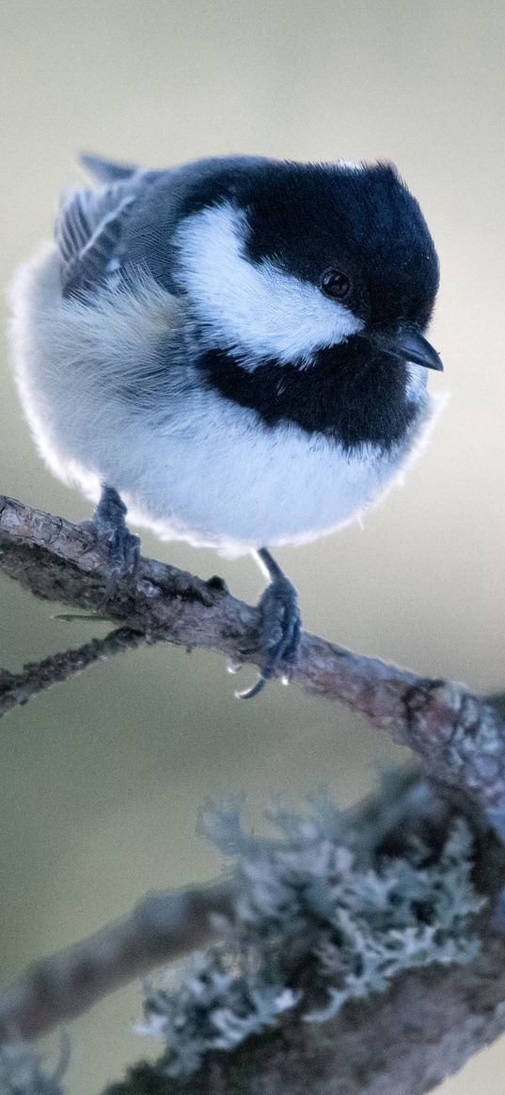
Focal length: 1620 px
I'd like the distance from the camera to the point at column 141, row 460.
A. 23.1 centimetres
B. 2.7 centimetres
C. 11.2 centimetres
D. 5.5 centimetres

A

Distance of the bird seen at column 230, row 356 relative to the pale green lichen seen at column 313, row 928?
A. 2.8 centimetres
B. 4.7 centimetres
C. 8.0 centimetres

C

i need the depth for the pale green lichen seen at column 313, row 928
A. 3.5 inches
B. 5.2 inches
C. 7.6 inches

C

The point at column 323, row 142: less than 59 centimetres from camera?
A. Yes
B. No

A

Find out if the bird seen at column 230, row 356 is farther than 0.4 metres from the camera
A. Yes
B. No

B

